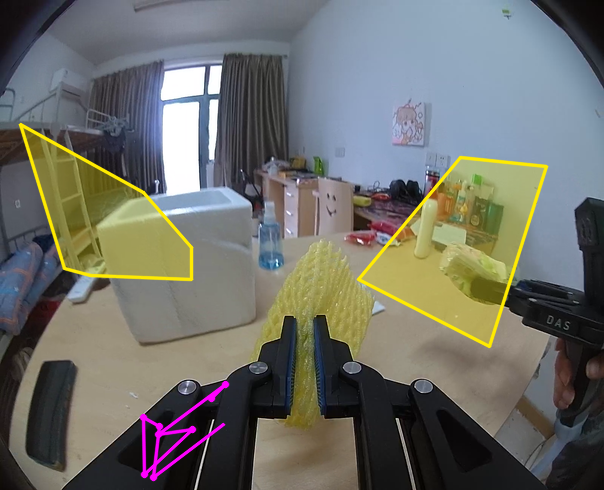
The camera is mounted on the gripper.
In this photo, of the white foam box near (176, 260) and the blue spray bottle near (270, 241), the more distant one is the blue spray bottle.
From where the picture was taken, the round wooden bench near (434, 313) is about 327 mm away.
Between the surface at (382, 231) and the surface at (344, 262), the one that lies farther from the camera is the surface at (382, 231).
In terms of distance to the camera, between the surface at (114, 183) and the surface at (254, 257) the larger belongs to the surface at (114, 183).
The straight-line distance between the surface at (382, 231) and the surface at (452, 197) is 635 mm.
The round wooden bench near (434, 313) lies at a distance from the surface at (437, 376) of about 135 mm.
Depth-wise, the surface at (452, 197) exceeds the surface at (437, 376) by 745 mm.
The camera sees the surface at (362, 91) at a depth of 1505 mm.
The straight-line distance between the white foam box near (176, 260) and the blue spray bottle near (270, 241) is 224 mm.
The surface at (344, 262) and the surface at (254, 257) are 353 mm apart.
